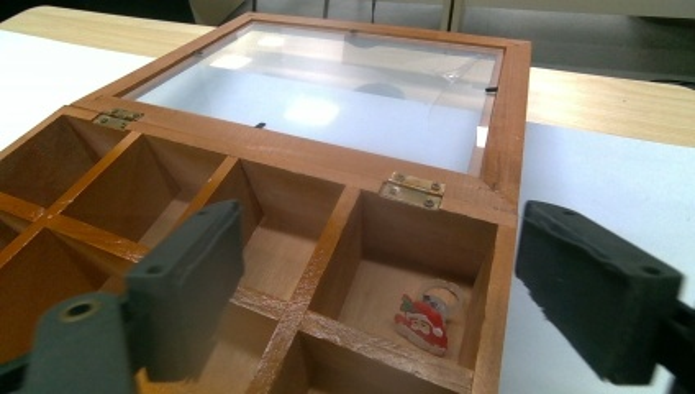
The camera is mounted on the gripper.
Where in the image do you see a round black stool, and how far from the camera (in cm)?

I can't spot any round black stool.

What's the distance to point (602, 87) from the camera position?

29.1 cm

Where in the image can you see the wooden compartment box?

(246, 155)

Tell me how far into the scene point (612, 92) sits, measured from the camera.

28.5 cm

